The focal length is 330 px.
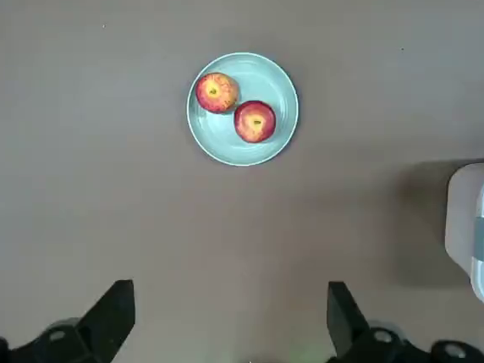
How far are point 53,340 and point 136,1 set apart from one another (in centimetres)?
62.3

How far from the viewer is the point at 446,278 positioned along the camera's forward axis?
641 millimetres

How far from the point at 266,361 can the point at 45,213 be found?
21.82 inches

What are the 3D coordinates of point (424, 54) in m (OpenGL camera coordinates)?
(0.322, 0.224, -0.566)

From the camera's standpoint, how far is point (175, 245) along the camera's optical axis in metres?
0.665

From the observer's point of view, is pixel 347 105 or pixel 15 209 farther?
pixel 15 209

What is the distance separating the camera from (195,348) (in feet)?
2.321

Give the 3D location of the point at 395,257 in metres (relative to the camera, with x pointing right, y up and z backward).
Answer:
(0.304, -0.151, -0.639)

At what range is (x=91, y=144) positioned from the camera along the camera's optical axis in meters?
0.638

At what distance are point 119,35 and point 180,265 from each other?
17.93 inches

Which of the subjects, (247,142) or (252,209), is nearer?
(247,142)

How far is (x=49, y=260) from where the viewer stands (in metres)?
0.691

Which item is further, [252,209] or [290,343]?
[290,343]

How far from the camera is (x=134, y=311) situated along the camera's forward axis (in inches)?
5.61

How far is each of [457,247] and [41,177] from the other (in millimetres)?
791

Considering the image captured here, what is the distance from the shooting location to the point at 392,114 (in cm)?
58.9

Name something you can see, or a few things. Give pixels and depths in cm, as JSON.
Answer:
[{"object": "small round pale green plate", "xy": [274, 145], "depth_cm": 60.2}]

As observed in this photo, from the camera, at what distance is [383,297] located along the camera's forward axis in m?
0.656
